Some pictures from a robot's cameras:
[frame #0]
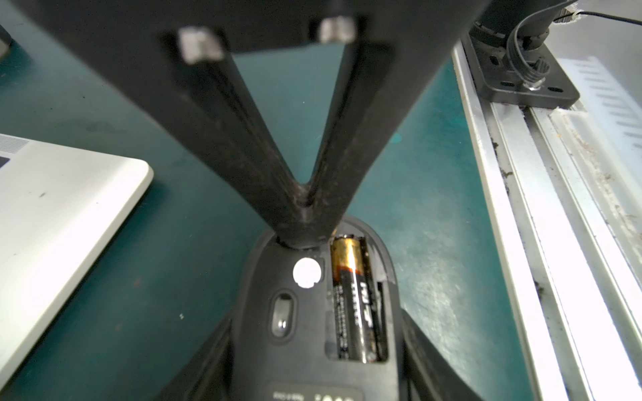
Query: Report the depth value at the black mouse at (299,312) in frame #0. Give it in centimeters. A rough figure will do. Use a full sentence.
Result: Relative to the camera, the black mouse at (299,312) in frame #0 sits at a depth of 7cm.
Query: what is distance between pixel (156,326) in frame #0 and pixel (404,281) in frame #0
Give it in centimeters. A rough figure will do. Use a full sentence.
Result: distance from pixel (156,326) in frame #0 to pixel (404,281) in frame #0 is roughly 11cm
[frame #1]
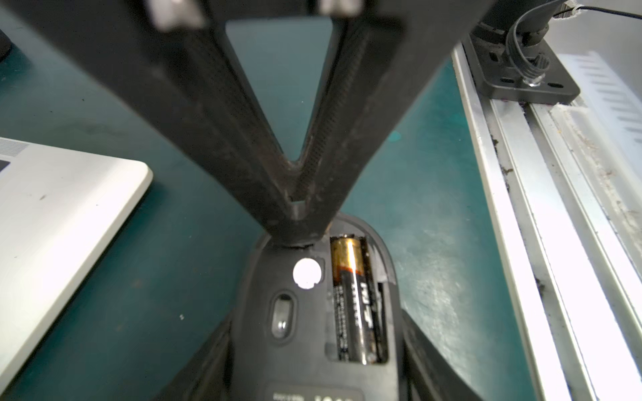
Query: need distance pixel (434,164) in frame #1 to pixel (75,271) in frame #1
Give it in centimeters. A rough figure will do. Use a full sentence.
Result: The segment joining pixel (434,164) in frame #1 and pixel (75,271) in frame #1 has a length of 20cm.
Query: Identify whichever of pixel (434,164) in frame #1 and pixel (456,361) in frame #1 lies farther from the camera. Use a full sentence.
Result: Between pixel (434,164) in frame #1 and pixel (456,361) in frame #1, the greater distance from the camera belongs to pixel (434,164) in frame #1.
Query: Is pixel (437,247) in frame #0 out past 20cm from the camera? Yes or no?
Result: no
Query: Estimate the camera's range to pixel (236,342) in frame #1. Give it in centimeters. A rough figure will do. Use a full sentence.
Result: The distance from the camera to pixel (236,342) in frame #1 comes out to 7cm.
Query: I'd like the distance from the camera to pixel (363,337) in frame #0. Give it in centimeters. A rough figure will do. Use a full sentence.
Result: Seen from the camera, pixel (363,337) in frame #0 lies at a depth of 7cm.
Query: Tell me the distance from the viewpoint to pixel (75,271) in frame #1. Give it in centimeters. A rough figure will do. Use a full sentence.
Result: The distance between the lens and pixel (75,271) in frame #1 is 10cm.
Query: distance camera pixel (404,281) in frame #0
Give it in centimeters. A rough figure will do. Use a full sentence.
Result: The scene depth at pixel (404,281) in frame #0 is 11cm.
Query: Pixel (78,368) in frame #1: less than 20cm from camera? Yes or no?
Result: yes
